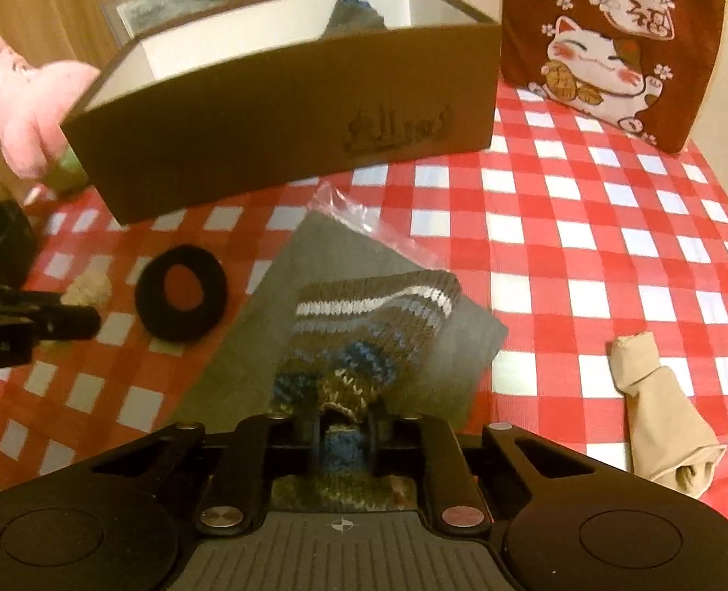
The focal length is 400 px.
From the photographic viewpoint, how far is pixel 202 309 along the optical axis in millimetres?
258

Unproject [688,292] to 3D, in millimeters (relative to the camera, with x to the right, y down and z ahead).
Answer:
(237, -3, 231)

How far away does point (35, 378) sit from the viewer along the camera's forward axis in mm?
238

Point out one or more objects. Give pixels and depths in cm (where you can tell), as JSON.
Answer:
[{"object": "red-checked tablecloth", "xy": [590, 249], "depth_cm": 26.2}, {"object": "clear plastic bag", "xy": [343, 211]}, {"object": "striped knit sock", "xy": [370, 326], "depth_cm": 14.4}, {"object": "grey cloth", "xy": [260, 337], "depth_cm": 21.8}]

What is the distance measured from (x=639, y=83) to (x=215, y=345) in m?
0.439

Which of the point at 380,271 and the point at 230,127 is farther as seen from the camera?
the point at 230,127

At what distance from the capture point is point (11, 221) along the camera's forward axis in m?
0.279

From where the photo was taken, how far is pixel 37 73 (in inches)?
11.51

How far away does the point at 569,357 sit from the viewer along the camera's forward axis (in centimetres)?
21.8

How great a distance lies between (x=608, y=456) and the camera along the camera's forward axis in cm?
18.0

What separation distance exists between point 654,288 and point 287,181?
0.298 m

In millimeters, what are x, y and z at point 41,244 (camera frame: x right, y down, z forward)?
(-335, -55, 330)

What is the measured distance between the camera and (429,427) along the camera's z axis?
0.092 meters

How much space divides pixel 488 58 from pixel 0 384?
47.0 centimetres

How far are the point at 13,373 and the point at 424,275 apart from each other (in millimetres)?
327

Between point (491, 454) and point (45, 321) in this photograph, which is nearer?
point (491, 454)

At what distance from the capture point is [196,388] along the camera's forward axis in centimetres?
21.3
